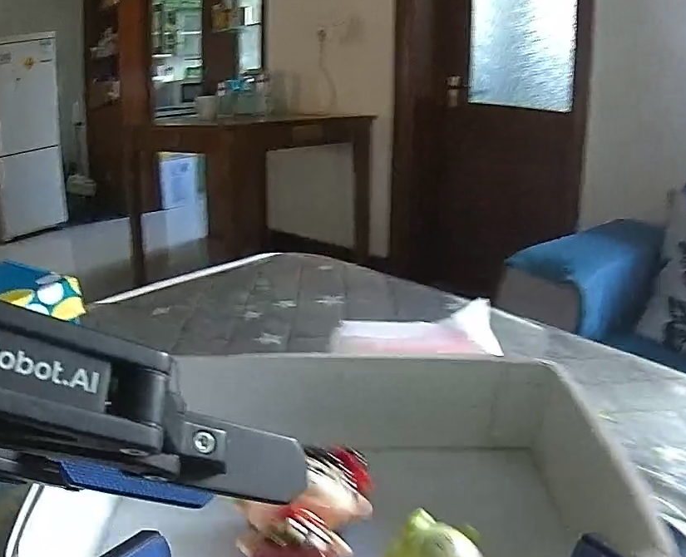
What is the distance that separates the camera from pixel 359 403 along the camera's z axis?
383 mm

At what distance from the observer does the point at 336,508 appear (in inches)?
11.03

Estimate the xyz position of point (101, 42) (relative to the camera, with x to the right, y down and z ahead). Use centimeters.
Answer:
(-177.3, -180.9, 413.6)

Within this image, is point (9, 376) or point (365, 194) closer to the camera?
point (9, 376)

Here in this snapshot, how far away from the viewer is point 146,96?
4.024 meters

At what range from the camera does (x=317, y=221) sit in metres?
2.871

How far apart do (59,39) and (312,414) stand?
15.169 feet

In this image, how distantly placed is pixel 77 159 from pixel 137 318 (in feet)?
13.718

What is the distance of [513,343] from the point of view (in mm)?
576

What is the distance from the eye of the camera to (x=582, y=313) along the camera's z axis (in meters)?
1.215

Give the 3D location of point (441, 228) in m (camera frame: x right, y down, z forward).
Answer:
(0.408, -0.215, 2.565)

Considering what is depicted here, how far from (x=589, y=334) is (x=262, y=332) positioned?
2.935 feet

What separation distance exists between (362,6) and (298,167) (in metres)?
0.816

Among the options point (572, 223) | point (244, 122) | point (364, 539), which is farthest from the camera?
point (244, 122)

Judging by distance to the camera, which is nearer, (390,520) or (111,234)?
(390,520)

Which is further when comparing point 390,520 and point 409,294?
point 409,294

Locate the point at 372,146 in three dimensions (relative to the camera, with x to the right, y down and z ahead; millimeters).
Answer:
(121, -556, 2566)

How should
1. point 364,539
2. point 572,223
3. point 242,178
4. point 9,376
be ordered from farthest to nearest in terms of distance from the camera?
point 242,178
point 572,223
point 364,539
point 9,376

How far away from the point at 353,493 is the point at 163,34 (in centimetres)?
442.4

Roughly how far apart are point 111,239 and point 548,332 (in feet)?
11.196

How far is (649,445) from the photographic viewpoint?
404 mm

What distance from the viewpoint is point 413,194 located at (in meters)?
2.545

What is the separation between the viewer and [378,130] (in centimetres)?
252.7
